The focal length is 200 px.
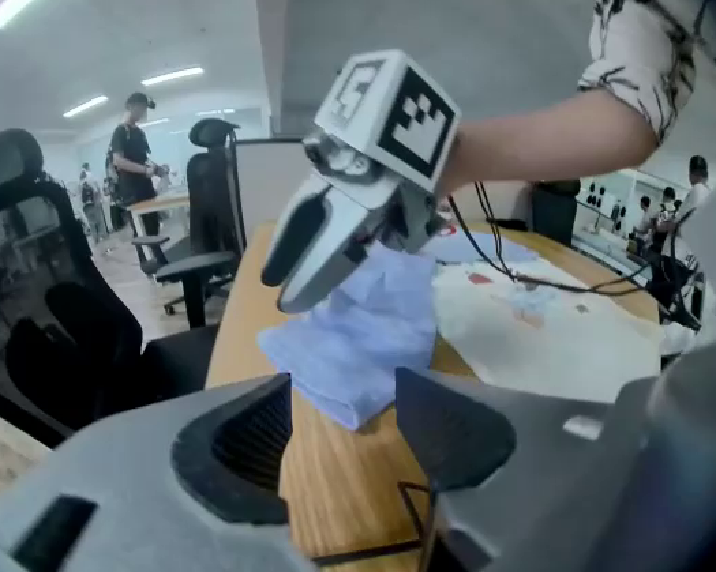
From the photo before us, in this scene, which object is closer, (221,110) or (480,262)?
(480,262)

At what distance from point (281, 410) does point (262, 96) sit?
5411 millimetres

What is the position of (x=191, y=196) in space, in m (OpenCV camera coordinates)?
(-0.731, -0.392, 0.698)

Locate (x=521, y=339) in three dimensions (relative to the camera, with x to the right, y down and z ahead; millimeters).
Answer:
(205, 69, 222)

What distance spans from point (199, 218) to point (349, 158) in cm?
97.7

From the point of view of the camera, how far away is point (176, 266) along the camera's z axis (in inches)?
18.55

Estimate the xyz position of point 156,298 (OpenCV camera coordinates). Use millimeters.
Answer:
(-1709, 137, 1302)

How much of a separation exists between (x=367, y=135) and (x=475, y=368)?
8.55 inches

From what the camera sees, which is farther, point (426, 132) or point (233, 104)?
point (233, 104)

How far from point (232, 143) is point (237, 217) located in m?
0.215

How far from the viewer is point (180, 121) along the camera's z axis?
263.2 cm

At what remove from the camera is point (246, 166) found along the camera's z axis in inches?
18.67

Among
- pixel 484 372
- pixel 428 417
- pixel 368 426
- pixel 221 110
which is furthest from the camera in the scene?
pixel 221 110

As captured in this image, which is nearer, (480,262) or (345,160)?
(345,160)

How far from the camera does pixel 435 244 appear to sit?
45.0 centimetres

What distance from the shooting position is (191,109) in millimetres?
2605

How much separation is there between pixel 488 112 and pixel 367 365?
6.710 metres

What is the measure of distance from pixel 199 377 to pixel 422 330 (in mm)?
545

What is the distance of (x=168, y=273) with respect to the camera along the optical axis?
0.441 metres

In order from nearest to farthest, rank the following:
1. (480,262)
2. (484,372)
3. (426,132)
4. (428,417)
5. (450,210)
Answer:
(428,417) < (426,132) < (484,372) < (480,262) < (450,210)

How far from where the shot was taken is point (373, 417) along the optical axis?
0.468 ft

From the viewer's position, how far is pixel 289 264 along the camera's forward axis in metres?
0.179

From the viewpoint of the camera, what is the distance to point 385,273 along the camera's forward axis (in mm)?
330
